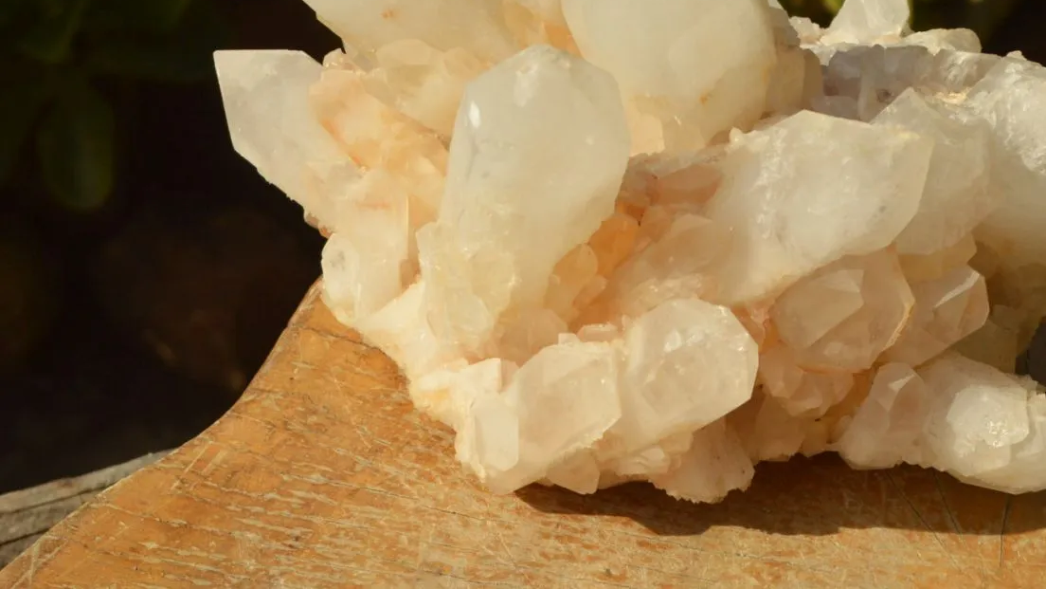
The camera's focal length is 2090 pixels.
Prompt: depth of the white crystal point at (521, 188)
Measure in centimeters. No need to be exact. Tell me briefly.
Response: About 34 cm from the camera.

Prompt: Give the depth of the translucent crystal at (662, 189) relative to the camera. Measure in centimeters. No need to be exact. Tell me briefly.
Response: Somewhere near 36 cm.

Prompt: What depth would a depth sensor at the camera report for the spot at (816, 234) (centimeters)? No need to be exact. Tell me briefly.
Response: Roughly 34 cm from the viewpoint.

